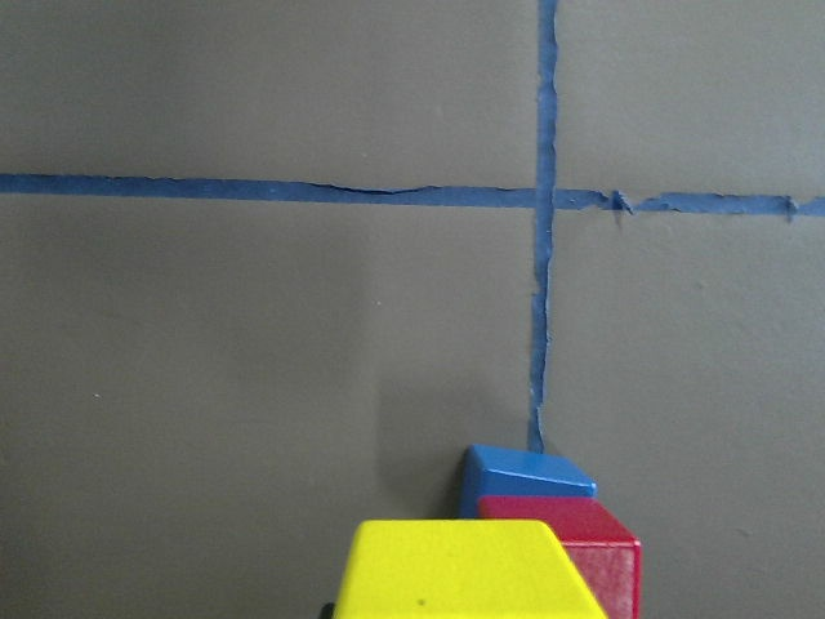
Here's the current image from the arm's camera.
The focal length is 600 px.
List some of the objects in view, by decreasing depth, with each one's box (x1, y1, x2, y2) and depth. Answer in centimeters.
1. blue block: [459, 445, 597, 518], 25.1 cm
2. red block: [480, 496, 642, 619], 20.1 cm

